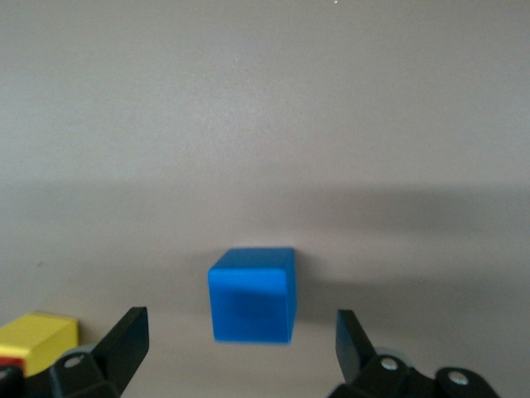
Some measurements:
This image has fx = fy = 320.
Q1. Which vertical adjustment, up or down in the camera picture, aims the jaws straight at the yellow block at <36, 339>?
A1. down

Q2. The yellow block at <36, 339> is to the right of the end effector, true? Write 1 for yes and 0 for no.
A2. 0

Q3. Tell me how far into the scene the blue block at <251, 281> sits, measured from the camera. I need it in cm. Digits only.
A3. 19.5

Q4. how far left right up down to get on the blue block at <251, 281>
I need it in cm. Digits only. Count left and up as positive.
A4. -0.2, +0.7

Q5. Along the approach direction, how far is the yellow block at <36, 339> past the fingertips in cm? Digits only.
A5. 8.0

